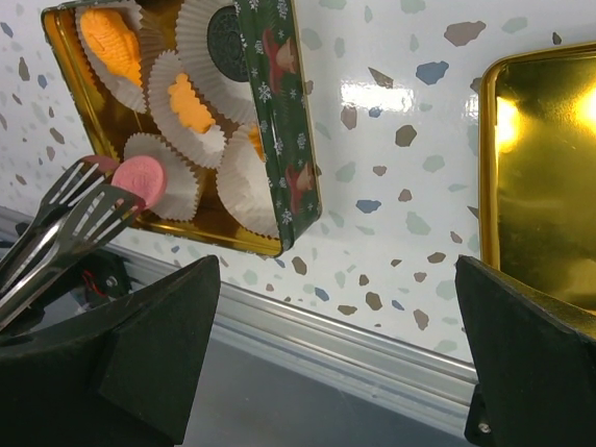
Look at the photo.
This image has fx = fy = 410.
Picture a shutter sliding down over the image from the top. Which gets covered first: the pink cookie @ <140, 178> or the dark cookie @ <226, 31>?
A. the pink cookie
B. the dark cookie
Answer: B.
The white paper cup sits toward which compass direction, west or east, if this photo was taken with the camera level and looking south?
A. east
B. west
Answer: A.
